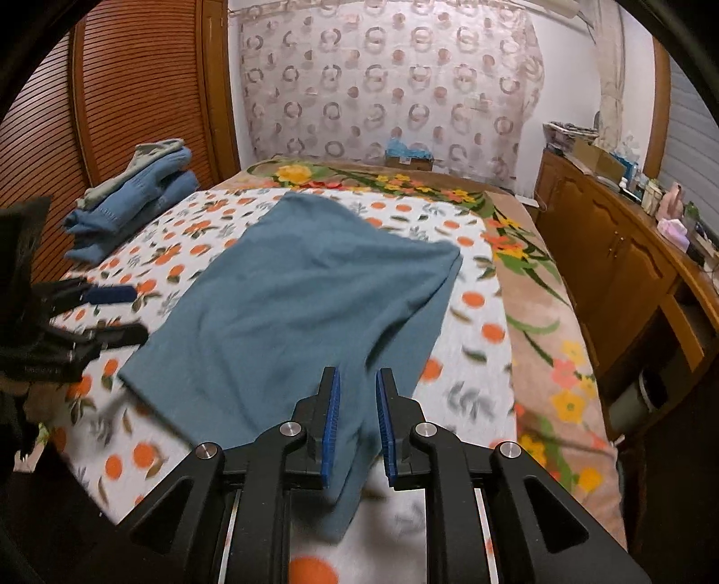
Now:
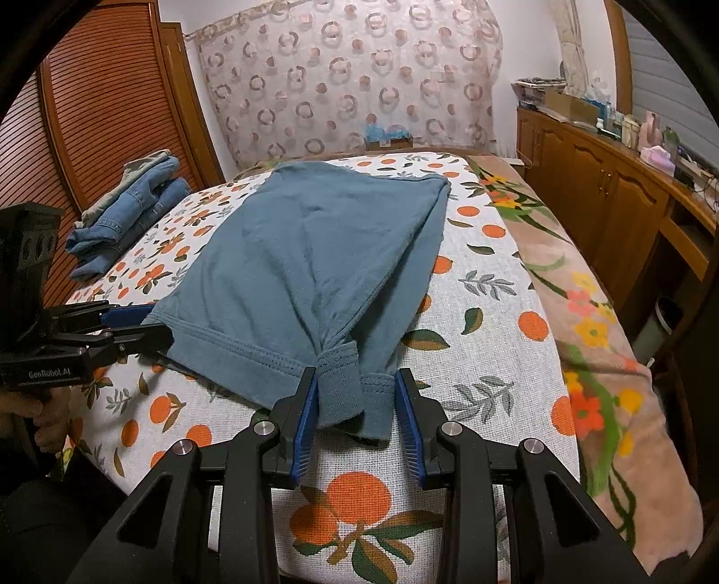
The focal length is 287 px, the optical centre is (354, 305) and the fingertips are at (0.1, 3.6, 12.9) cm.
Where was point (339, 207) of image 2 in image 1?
[342, 261]
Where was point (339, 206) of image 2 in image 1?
[342, 260]
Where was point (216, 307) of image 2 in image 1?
[201, 367]
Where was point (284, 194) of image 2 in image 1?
[289, 232]
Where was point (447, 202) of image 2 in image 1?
[454, 283]
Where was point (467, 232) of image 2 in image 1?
[466, 329]
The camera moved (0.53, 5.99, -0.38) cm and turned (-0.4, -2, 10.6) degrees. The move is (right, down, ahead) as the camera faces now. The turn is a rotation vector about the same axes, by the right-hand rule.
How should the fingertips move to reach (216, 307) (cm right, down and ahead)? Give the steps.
Match in image 1: (201, 367)
Lens distortion: too large to triangulate
Estimated depth ≈ 18.9 cm
Right of the camera ≈ -9.9 cm
Down from the camera ≈ 0.1 cm
From the fingertips = (right, down, depth) − fingertips = (-9.9, 0.1, 18.9) − (0.1, 3.6, 12.9) = (-10.0, -3.5, 6.0) cm
If I closed now, would that point be between the fingertips? no
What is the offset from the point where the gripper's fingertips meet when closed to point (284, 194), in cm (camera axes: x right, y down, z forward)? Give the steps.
Match in image 1: (289, 232)
Lens distortion: too large to triangulate
Estimated depth ≈ 30.4 cm
Right of the camera ≈ -8.0 cm
Down from the camera ≈ -12.7 cm
From the fingertips = (right, down, depth) − fingertips = (-8.0, -12.7, 30.4) − (0.1, 3.6, 12.9) = (-8.1, -16.3, 17.5) cm
If I closed now, would that point be between the fingertips? no
